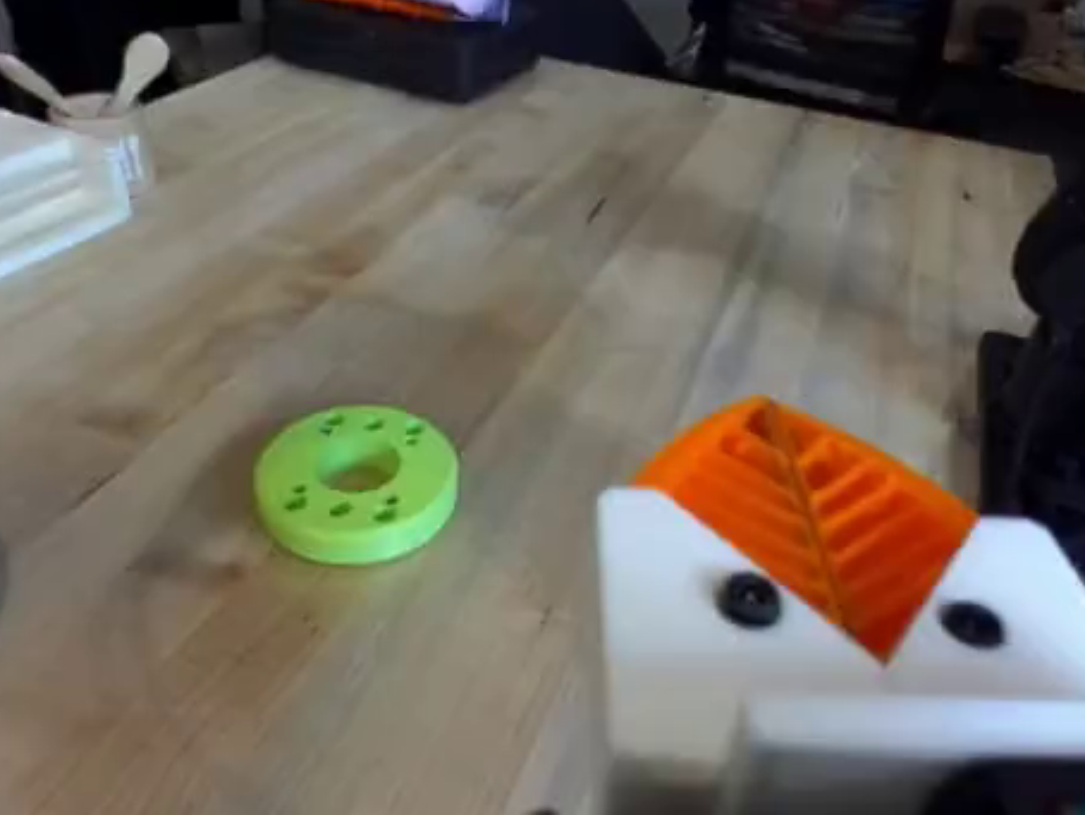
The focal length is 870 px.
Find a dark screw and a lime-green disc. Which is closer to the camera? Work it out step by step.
Dark screw: at (746, 591), depth ≈ 11.3 cm
Lime-green disc: at (354, 481), depth ≈ 40.3 cm
Compare the depths: 11.3 < 40.3
Answer: dark screw
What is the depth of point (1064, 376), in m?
0.421
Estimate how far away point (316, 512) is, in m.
0.366
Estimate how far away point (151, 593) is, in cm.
35.1
